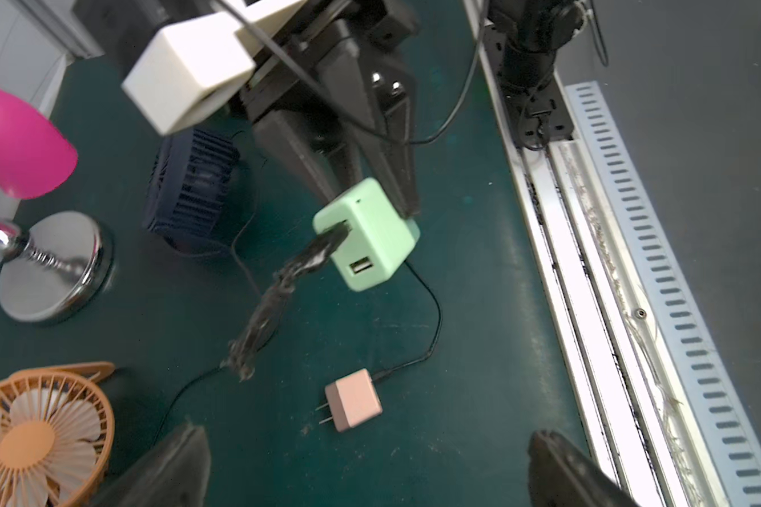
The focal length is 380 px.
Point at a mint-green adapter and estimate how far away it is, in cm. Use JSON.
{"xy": [369, 236], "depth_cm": 16.4}
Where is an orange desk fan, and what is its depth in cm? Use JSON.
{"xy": [16, 459], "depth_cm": 31.4}
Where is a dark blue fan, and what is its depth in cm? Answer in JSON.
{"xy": [194, 186], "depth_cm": 40.2}
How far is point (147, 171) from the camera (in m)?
0.553
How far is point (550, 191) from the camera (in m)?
0.439
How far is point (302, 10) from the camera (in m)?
0.174
